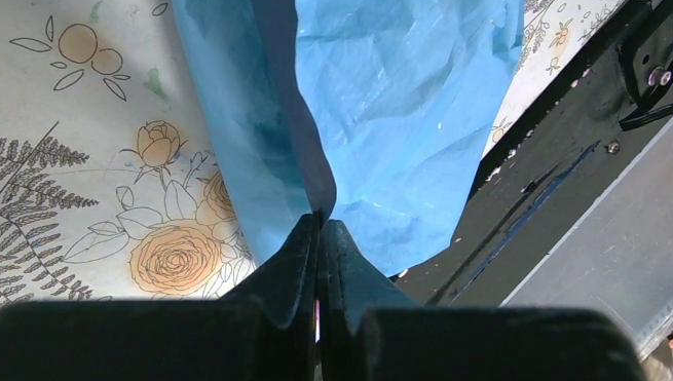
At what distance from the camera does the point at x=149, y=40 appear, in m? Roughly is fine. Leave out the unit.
0.15
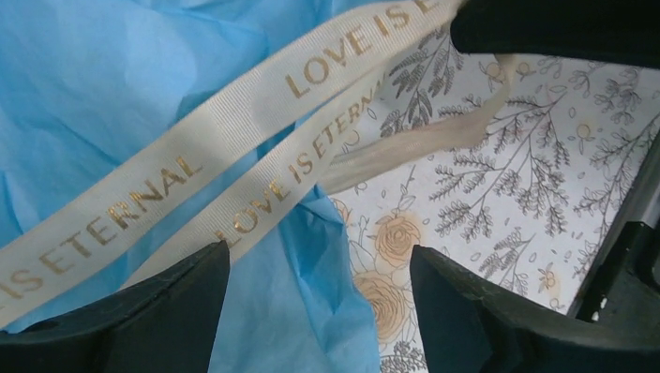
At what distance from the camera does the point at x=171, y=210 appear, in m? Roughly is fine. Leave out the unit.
0.15
